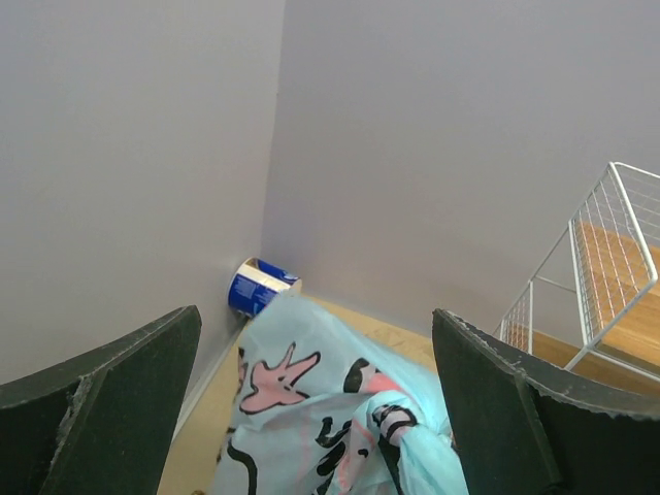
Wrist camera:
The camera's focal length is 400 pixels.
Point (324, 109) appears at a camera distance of 24.2 inches.
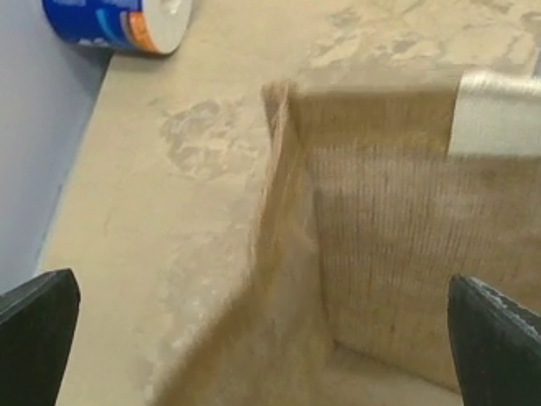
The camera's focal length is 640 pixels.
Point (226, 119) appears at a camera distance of 21.9 inches.
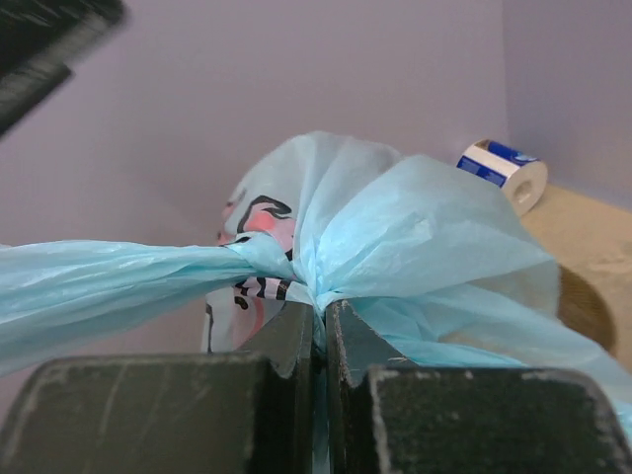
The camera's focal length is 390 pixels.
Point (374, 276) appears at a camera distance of 4.8 inches.
